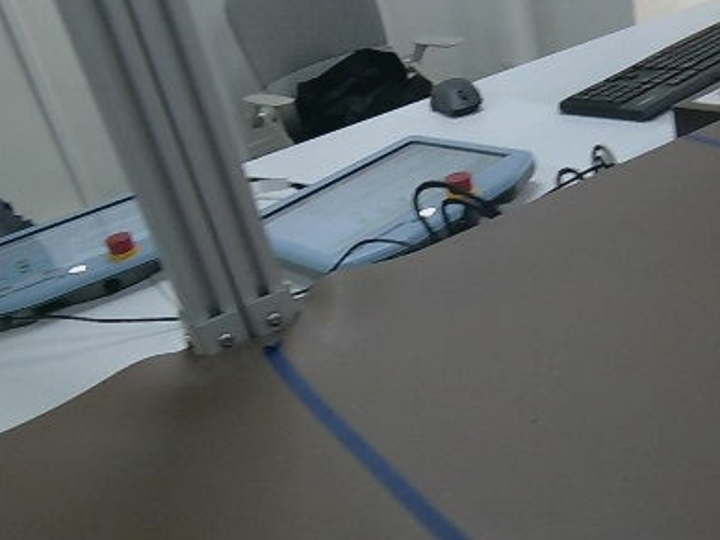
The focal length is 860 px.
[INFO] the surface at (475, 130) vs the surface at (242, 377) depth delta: 61.8 centimetres
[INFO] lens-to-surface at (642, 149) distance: 93.1 centimetres
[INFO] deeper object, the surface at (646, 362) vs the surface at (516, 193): The surface at (516, 193)
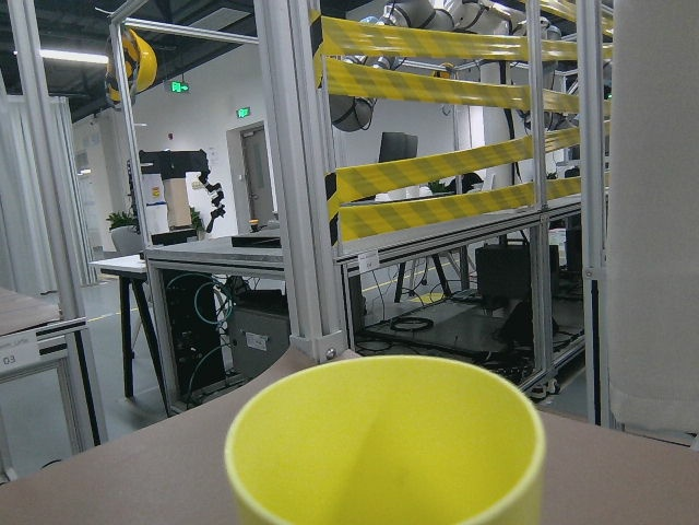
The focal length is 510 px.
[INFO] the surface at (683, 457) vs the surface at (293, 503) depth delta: 12.9 centimetres
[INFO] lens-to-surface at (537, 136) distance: 208.3 centimetres
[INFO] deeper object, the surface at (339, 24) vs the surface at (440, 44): The surface at (440, 44)
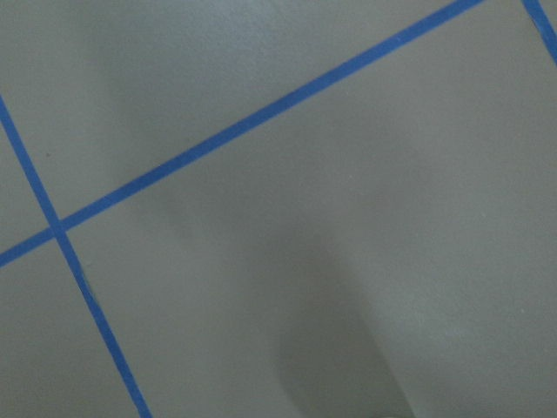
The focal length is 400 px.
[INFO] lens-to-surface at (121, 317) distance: 33.1 centimetres
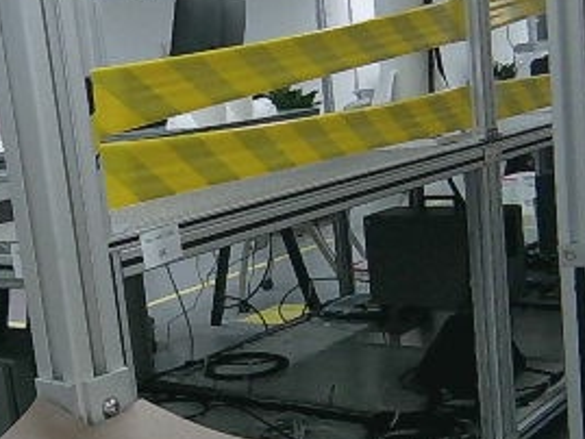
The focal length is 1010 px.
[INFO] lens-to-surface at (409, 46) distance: 211.0 centimetres
